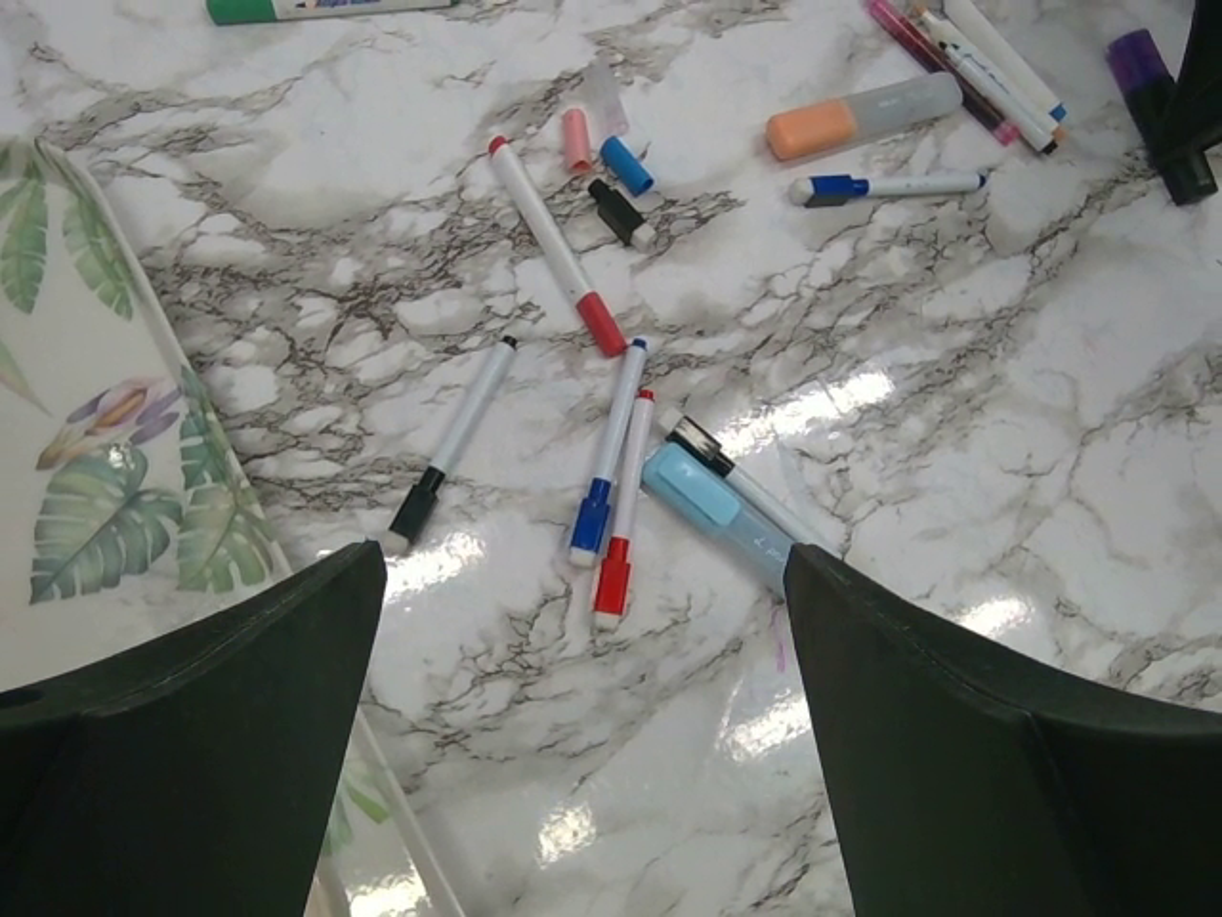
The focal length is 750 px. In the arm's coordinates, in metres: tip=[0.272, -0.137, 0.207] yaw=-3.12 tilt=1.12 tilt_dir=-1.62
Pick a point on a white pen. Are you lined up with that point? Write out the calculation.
White pen: pixel (413, 514)
Where the gripper would land if lowered vertically: (540, 613)
Error right in the image ~ -0.056 m
Error up in the image ~ 0.040 m
Image right, in the arm's axes = (cos(yaw), sin(yaw)) = (cos(-3.12), sin(-3.12)) = (-1.000, -0.022)
Image up, in the arm's axes = (-sin(yaw), cos(yaw)) = (0.022, -1.000)
Move = error right * image right + error up * image up = -0.056 * (-1.000, -0.022) + 0.040 * (0.022, -1.000) = (0.057, -0.039) m
New position = tip + move = (0.272, -0.137) + (0.057, -0.039) = (0.329, -0.176) m
Distance to move = sqrt(0.057**2 + (-0.039)**2) = 0.069 m
Lined up (within 0.02 m)? 0.069 >= 0.02, so no
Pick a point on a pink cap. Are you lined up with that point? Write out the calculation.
Pink cap: pixel (579, 161)
Where the gripper would land if lowered vertically: (540, 613)
Error right in the image ~ 0.013 m
Error up in the image ~ 0.218 m
Image right, in the arm's axes = (cos(yaw), sin(yaw)) = (cos(-3.12), sin(-3.12)) = (-1.000, -0.022)
Image up, in the arm's axes = (-sin(yaw), cos(yaw)) = (0.022, -1.000)
Move = error right * image right + error up * image up = 0.013 * (-1.000, -0.022) + 0.218 * (0.022, -1.000) = (-0.008, -0.218) m
New position = tip + move = (0.272, -0.137) + (-0.008, -0.218) = (0.264, -0.355) m
Distance to move = sqrt((-0.008)**2 + (-0.218)**2) = 0.218 m
Lined up (within 0.02 m)? 0.218 >= 0.02, so no
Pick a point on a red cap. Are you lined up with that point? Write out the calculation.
Red cap: pixel (592, 310)
Where the gripper would land if lowered vertically: (540, 613)
Error right in the image ~ 0.021 m
Error up in the image ~ 0.140 m
Image right, in the arm's axes = (cos(yaw), sin(yaw)) = (cos(-3.12), sin(-3.12)) = (-1.000, -0.022)
Image up, in the arm's axes = (-sin(yaw), cos(yaw)) = (0.022, -1.000)
Move = error right * image right + error up * image up = 0.021 * (-1.000, -0.022) + 0.140 * (0.022, -1.000) = (-0.018, -0.140) m
New position = tip + move = (0.272, -0.137) + (-0.018, -0.140) = (0.254, -0.277) m
Distance to move = sqrt((-0.018)**2 + (-0.140)**2) = 0.141 m
Lined up (within 0.02 m)? 0.141 >= 0.02, so no
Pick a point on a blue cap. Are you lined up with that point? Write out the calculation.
Blue cap: pixel (617, 157)
Where the gripper would land if lowered vertically: (540, 613)
Error right in the image ~ 0.032 m
Error up in the image ~ 0.222 m
Image right, in the arm's axes = (cos(yaw), sin(yaw)) = (cos(-3.12), sin(-3.12)) = (-1.000, -0.022)
Image up, in the arm's axes = (-sin(yaw), cos(yaw)) = (0.022, -1.000)
Move = error right * image right + error up * image up = 0.032 * (-1.000, -0.022) + 0.222 * (0.022, -1.000) = (-0.027, -0.223) m
New position = tip + move = (0.272, -0.137) + (-0.027, -0.223) = (0.245, -0.360) m
Distance to move = sqrt((-0.027)**2 + (-0.223)**2) = 0.225 m
Lined up (within 0.02 m)? 0.225 >= 0.02, so no
